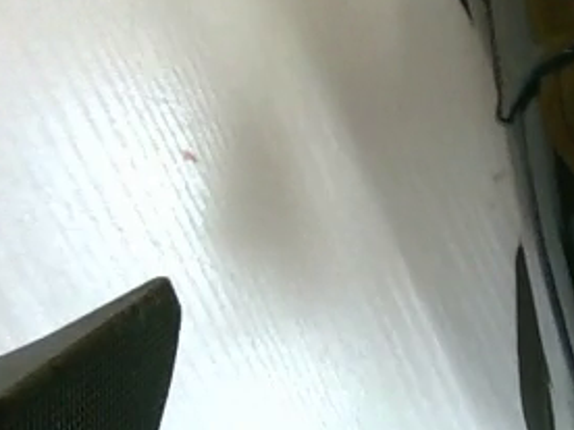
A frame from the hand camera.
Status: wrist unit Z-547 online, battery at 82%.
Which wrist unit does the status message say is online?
Z-547
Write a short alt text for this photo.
A close, blurry view of a pale, shiny surface with dark objects at the edges.
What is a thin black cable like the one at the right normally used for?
Carrying power or signals
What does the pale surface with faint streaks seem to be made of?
It looks like wood or a wood-effect laminate with a glossy finish.
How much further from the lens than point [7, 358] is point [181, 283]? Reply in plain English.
About 4.8 inches further away.
